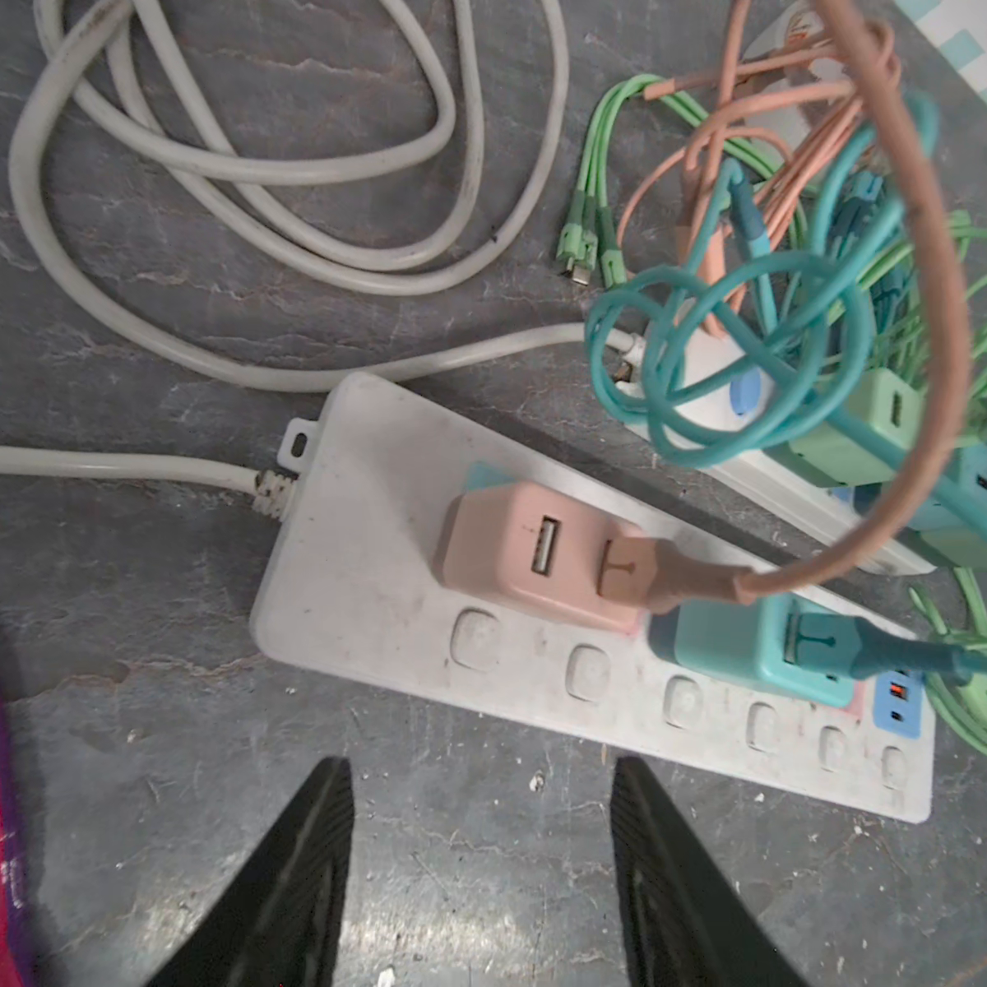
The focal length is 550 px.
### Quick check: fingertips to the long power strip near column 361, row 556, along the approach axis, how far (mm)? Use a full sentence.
The forward distance from the fingertips along the approach axis to the long power strip near column 361, row 556 is 64 millimeters.

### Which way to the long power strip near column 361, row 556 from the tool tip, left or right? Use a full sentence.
Relative to my fingers, the long power strip near column 361, row 556 is on my left.

